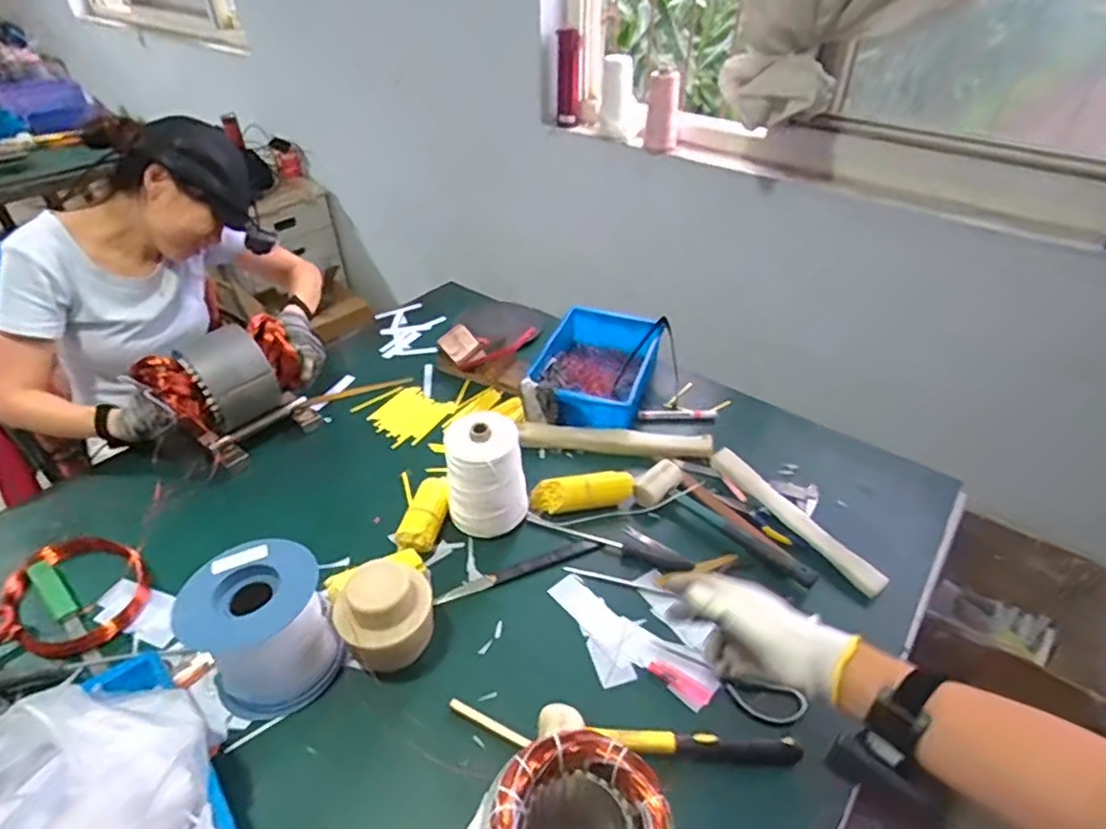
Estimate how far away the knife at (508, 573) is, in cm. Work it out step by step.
Opposite edges: (435, 599), (596, 543)
Actual span across the line of sight ≈ 24.0 cm
Apparent span = √((596 − 435)² + (599 − 543)²) = 170 px
Focal length ≈ 620 px
Depth = focal length × actual span ÷ apparent span = 620 × 24.0 ÷ 170 = 87.5 cm
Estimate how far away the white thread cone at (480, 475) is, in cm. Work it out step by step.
Opposite edges: (479, 411), (491, 539)
Actual span across the line of sight ≈ 18.6 cm
Apparent span = √((491 − 479)² + (539 − 411)²) = 129 px
Depth = focal length × actual span ÷ apparent span = 620 × 18.6 ÷ 129 = 89.4 cm
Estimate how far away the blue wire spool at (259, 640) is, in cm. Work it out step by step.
Opposite edges: (217, 554), (318, 698)
Actual span across the line of sight ≈ 20.7 cm
Apparent span = √((318 − 217)² + (698 − 554)²) = 176 px
Depth = focal length × actual span ÷ apparent span = 620 × 20.7 ÷ 176 = 72.9 cm
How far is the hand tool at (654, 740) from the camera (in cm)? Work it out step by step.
Opposite edges: (538, 718), (801, 758)
Actual span across the line of sight ≈ 29.2 cm
Apparent span = √((801 − 538)² + (758 − 718)²) = 266 px
Depth = focal length × actual span ÷ apparent span = 620 × 29.2 ÷ 266 = 68.1 cm
